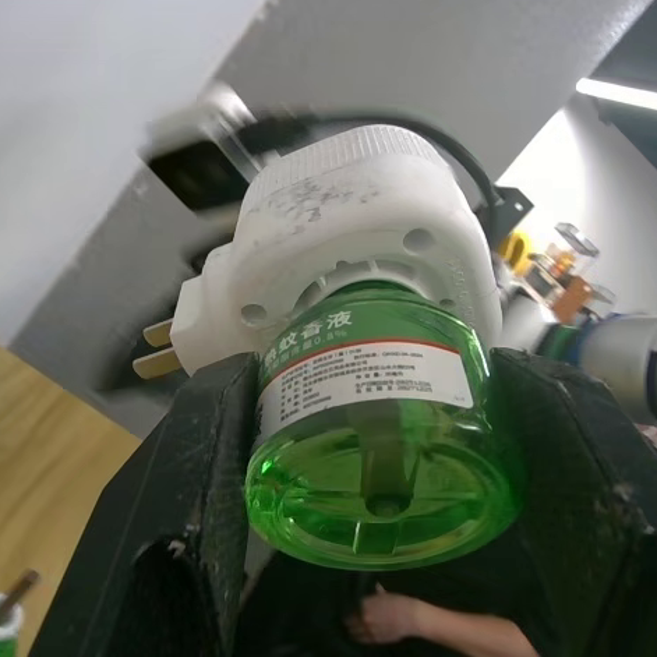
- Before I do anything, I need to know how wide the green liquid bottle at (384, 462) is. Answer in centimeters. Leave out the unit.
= 3.6
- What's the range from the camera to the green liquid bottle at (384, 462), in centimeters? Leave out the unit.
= 7.5
